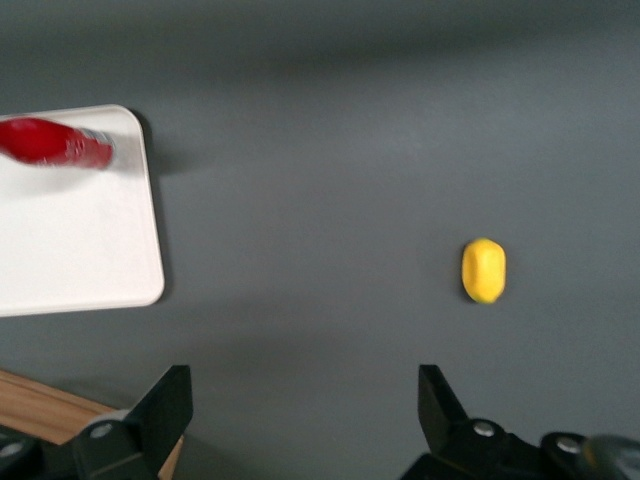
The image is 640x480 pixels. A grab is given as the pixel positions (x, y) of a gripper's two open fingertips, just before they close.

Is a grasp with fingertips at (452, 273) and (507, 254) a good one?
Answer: Yes

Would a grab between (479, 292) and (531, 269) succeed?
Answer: No

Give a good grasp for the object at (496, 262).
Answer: [[453, 274], [506, 263]]

